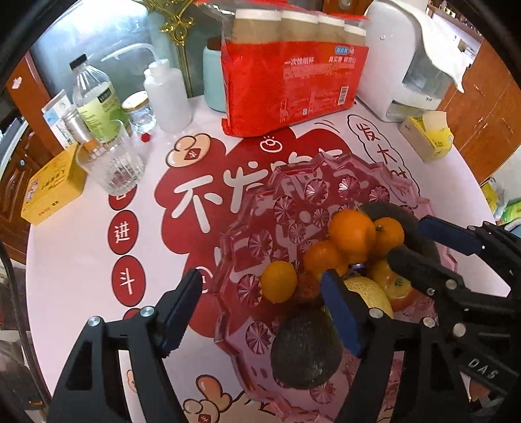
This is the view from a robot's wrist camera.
To bring the pear to the small yellow-orange fruit at (279, 281), should the robot move it toward the left or the right side of the image?
Options: left | right
left

Is a gripper opening of 1.5 centimetres wide enough to fit around the small yellow-orange fruit at (279, 281)?
Options: Yes | No
No

